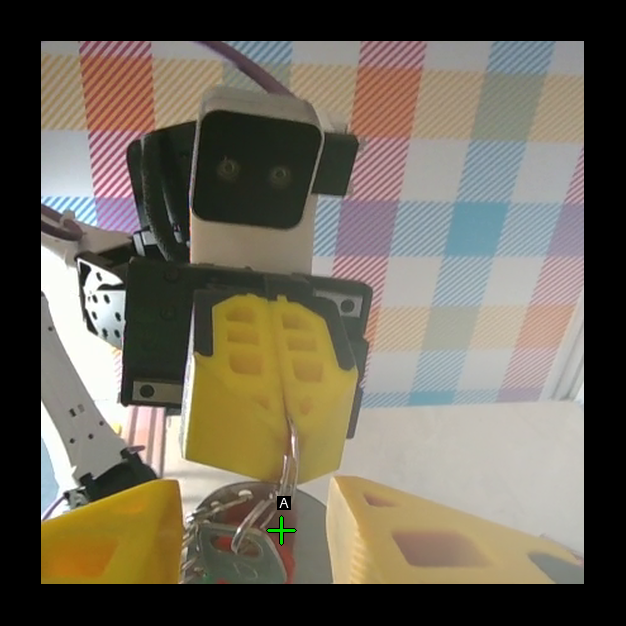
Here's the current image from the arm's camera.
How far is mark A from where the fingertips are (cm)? Around 3.8 centimetres to mark A.
